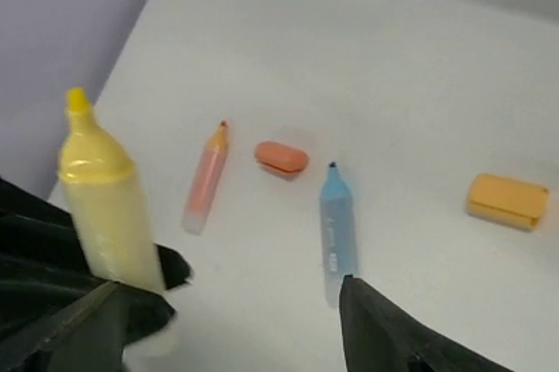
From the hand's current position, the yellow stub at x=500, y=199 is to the right.
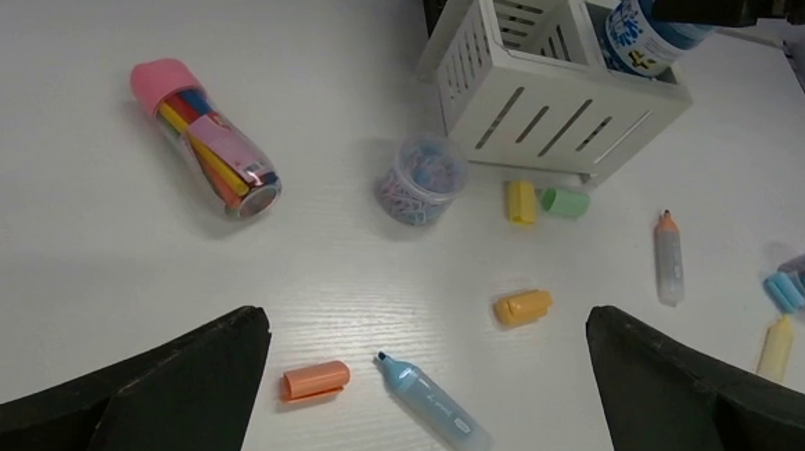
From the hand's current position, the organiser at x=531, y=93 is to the right.
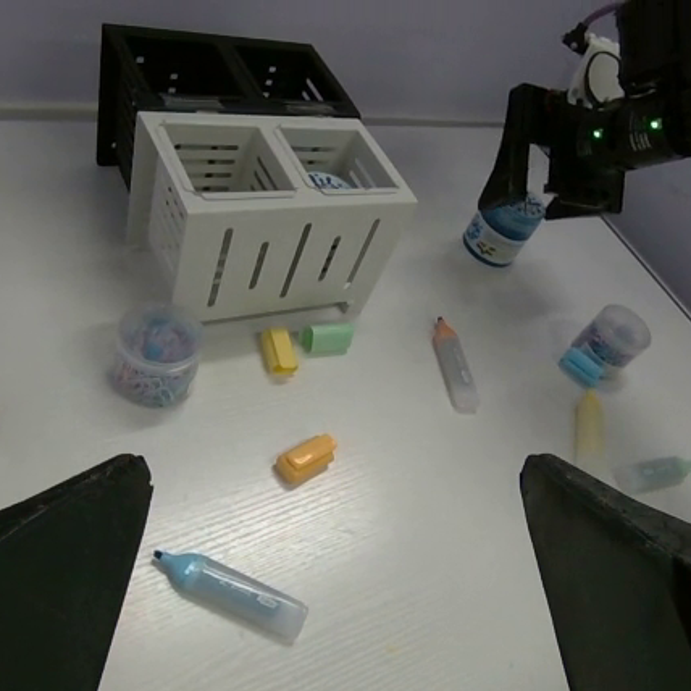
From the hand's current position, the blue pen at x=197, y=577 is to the left.
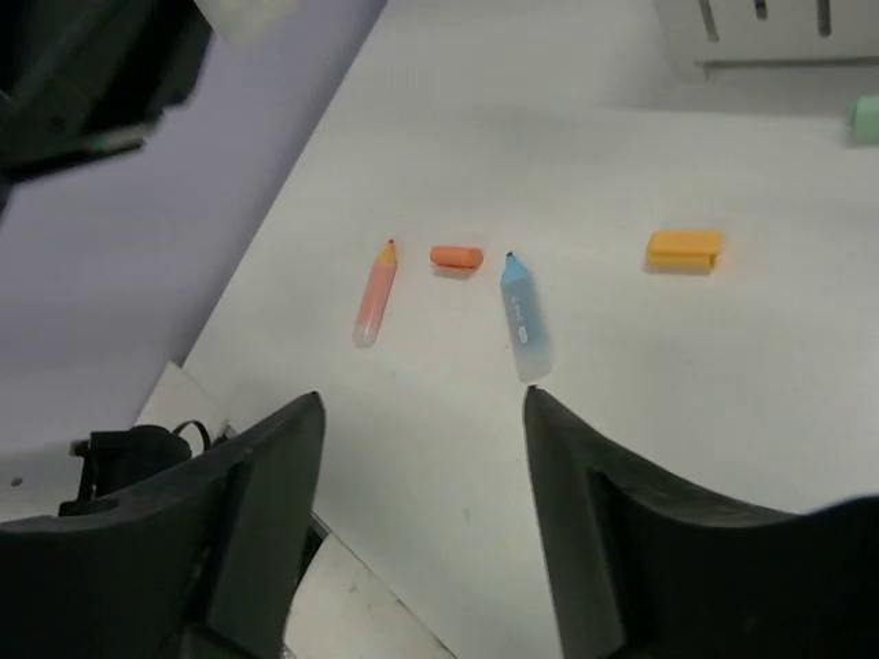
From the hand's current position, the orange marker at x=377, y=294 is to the left.
